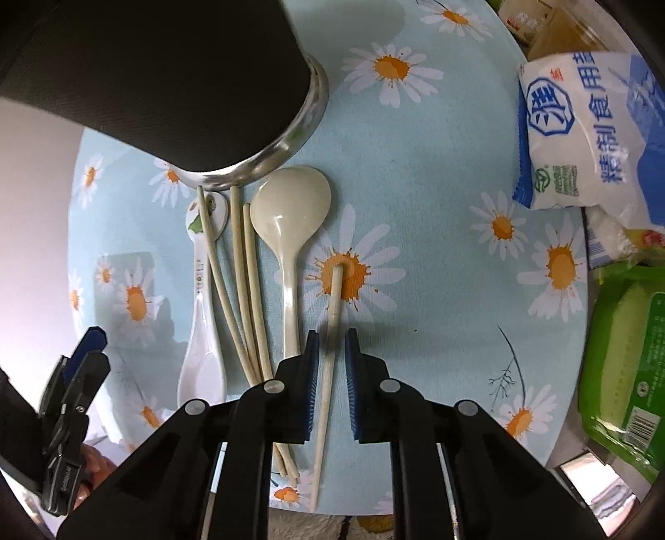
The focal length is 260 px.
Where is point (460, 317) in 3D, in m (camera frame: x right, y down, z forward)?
(0.068, 0.022, 0.120)

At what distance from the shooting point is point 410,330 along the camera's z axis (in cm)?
12.4

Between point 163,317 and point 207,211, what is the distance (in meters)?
0.081

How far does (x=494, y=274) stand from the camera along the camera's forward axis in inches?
4.54

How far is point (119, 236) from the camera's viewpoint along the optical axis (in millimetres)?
153

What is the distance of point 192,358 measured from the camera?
0.447 feet

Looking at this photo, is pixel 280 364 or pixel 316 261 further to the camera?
pixel 316 261

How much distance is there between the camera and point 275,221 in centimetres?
12.0

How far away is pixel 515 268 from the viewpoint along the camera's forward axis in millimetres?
113

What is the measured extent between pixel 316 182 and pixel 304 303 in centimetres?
6.1

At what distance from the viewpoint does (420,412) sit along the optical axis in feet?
0.211

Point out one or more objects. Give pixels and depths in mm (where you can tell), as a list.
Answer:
- tall black cylindrical utensil holder (166,75)
- lone chopstick (335,299): 127 mm

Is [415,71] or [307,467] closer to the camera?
[415,71]

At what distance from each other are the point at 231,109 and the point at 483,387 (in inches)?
7.49

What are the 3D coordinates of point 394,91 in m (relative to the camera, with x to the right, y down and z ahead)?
(0.038, -0.108, 0.117)

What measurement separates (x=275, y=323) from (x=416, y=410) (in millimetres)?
90

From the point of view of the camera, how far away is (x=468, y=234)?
0.383ft
